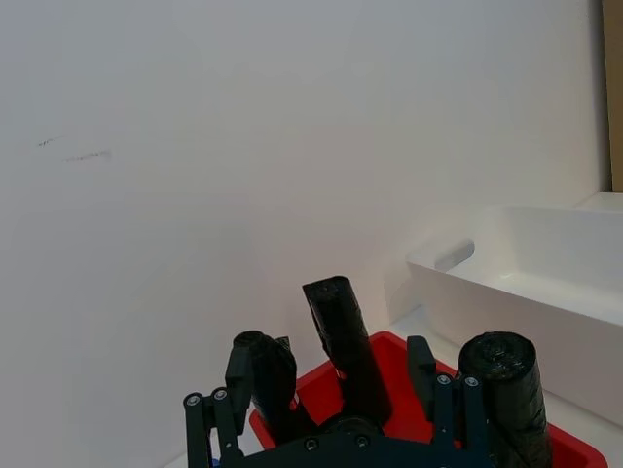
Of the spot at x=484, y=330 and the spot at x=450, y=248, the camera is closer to the spot at x=484, y=330.
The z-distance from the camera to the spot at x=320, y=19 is four hundred sixty-one millimetres.
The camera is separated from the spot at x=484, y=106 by five hundred ninety-seven millimetres.
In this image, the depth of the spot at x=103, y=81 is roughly three hundred seventy-four millimetres.
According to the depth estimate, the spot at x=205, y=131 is four hundred twenty-two millimetres from the camera.
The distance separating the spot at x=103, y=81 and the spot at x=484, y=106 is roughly five hundred twenty-six millimetres.
